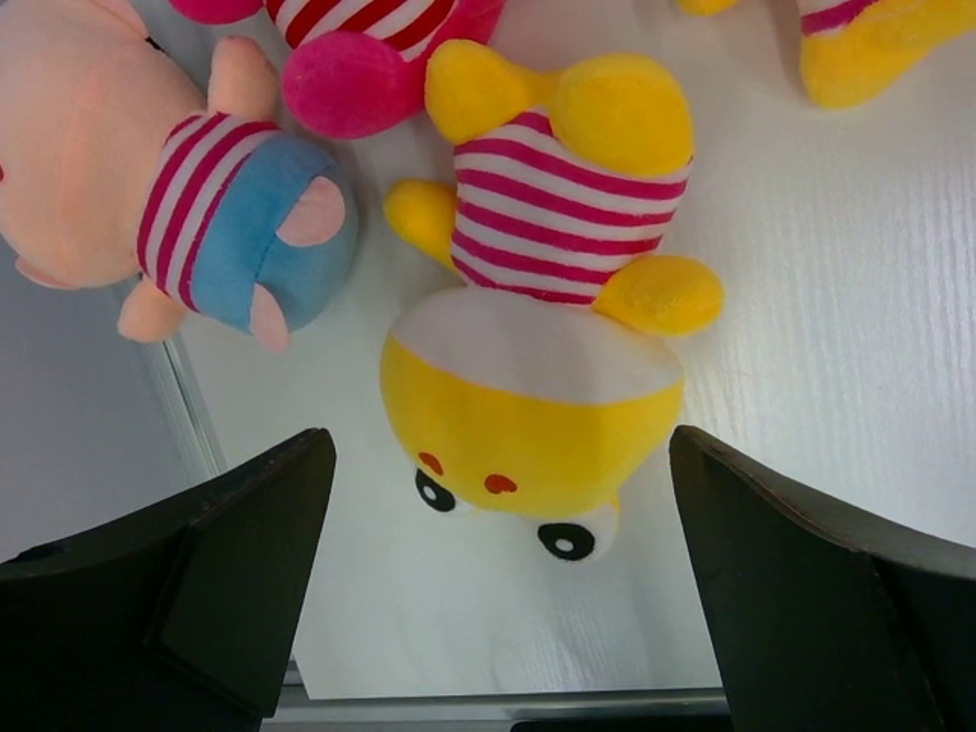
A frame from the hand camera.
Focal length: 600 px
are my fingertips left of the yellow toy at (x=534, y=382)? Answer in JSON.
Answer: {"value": true}
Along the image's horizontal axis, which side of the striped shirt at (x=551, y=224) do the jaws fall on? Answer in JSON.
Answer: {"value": "left"}
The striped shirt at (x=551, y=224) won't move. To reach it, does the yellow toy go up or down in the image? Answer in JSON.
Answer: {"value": "up"}
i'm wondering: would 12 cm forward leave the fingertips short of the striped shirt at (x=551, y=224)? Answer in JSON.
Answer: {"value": false}
